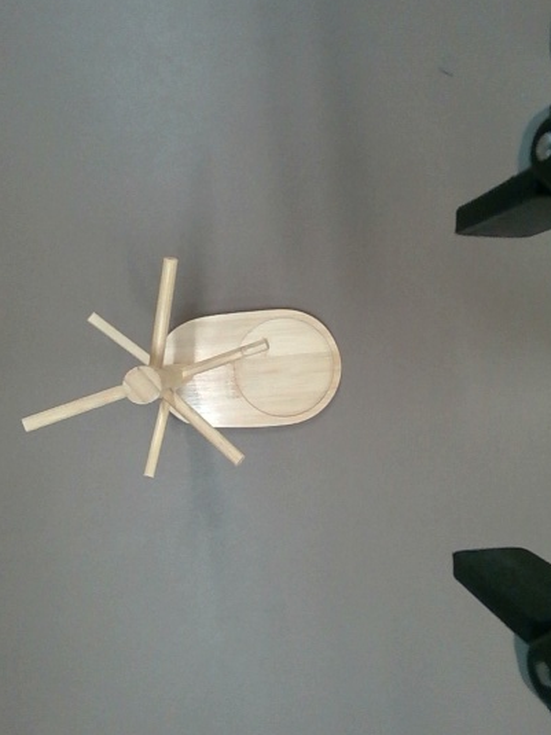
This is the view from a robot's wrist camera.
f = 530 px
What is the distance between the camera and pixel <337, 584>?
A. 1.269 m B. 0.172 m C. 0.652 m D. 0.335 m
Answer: C.
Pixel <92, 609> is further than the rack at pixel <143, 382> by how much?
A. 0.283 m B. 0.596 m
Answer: A.
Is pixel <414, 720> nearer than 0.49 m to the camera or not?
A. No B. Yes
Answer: A.
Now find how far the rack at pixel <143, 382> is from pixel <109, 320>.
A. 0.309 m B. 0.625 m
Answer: A.
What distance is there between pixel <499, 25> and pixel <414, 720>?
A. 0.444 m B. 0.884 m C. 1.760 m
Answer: B.
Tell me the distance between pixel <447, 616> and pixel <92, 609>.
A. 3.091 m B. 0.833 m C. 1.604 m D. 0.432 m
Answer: D.
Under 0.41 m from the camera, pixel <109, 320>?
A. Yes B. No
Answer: B.
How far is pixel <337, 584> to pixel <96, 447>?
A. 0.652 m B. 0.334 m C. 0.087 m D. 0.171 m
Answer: B.
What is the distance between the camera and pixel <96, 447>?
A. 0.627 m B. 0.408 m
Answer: A.
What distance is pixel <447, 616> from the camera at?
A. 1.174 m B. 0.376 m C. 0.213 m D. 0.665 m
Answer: D.
